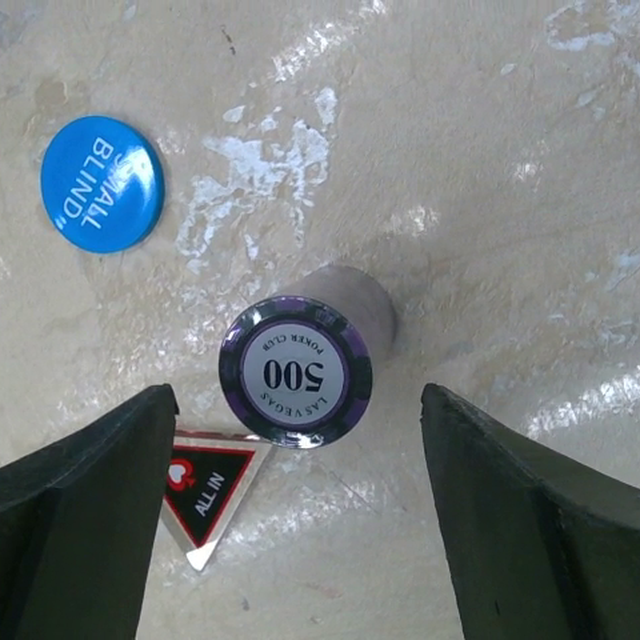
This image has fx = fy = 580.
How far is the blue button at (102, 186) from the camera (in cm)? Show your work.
Actual size: about 4.9 cm
Edges: (102, 118), (102, 252)
Apparent size = 252 - 118 = 134 px
Depth = focal length * actual size / apparent size = 580 * 4.9 / 134 = 21.2 cm
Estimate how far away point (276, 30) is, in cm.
19.1
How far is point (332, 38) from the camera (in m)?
0.187
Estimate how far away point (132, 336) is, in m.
0.230
